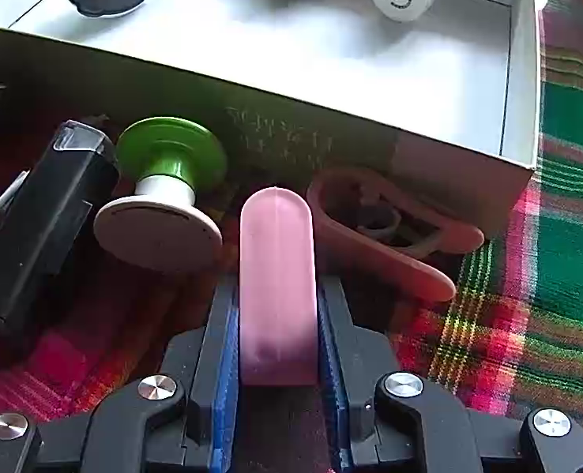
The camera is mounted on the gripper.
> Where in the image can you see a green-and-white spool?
(x=164, y=194)
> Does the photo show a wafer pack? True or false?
False
